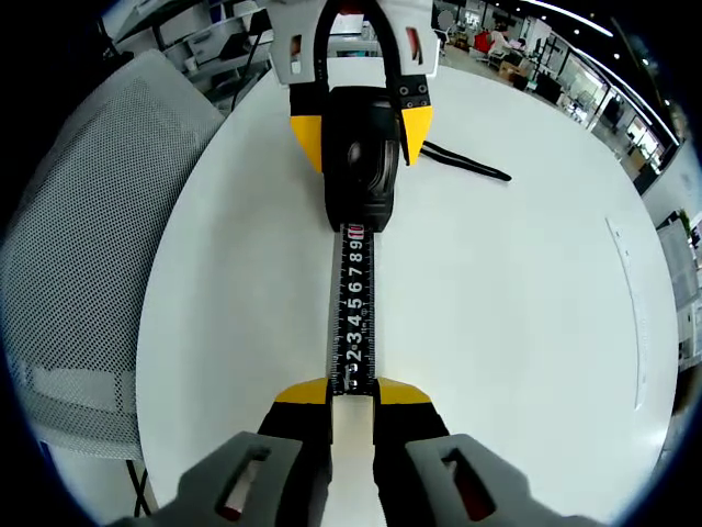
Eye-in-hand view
**Question:** Distance of the spot at (160, 344) from the lens?
**Answer:** 126 mm

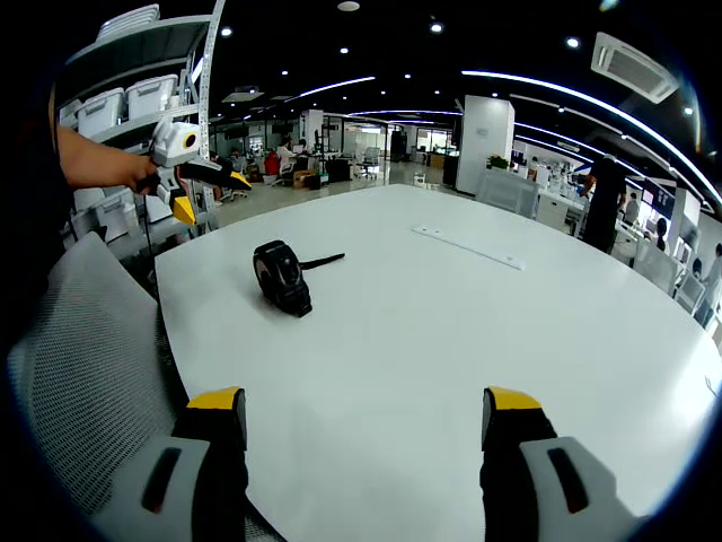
**Question:** Distance of the spot at (230, 112) from the lens?
**Answer:** 4512 mm

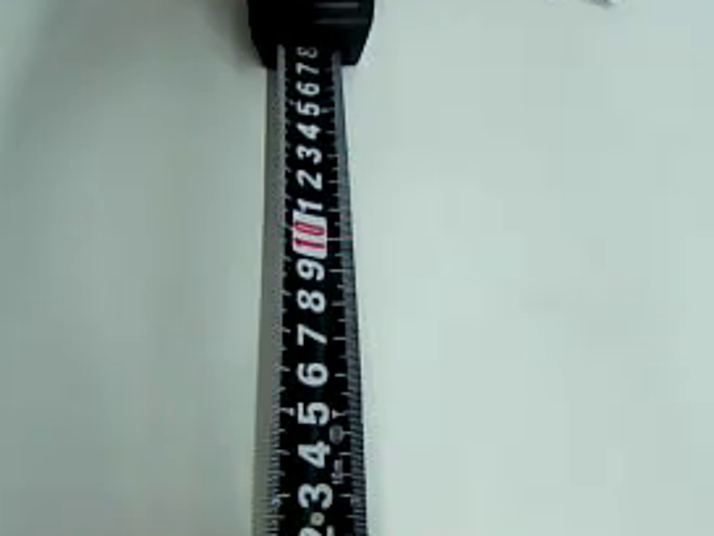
**Question:** Distance of the spot at (158, 241) from the lens?
**Answer:** 157 mm

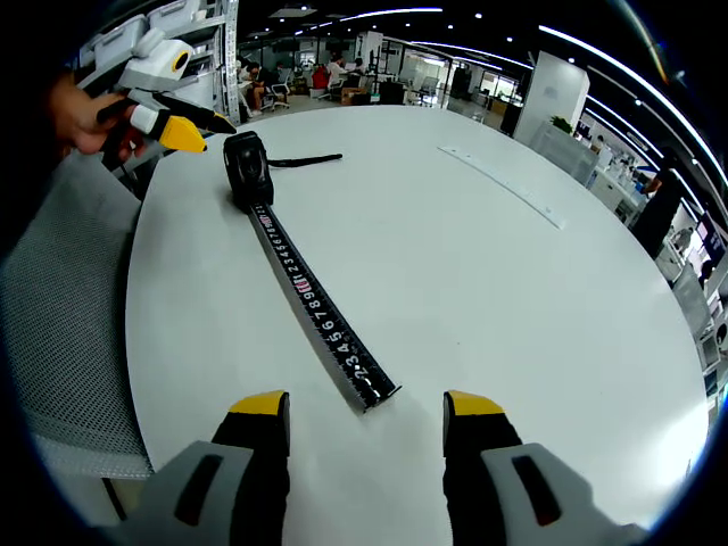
**Question:** Distance of the spot at (234, 395) from the lens?
**Answer:** 129 mm

